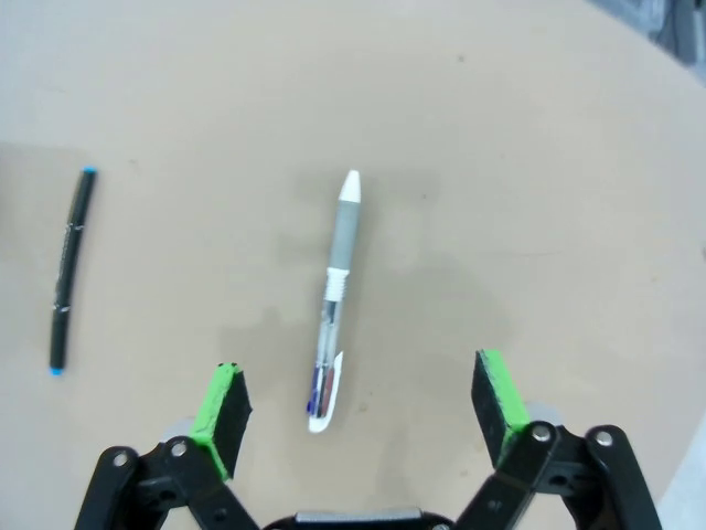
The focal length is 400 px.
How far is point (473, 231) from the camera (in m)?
0.22
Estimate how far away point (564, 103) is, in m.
0.21
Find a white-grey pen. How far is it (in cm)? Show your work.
Location: (329, 361)
Edges: (318, 431), (355, 170)
Span in the image = sqrt((355 - 318)^2 + (431 - 170)^2) = 264 px
Physical span: about 14.5 cm
Depth = focal length * physical span / span in the image = 400 * 14.5 / 264 = 22.0 cm
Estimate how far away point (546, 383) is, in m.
0.23
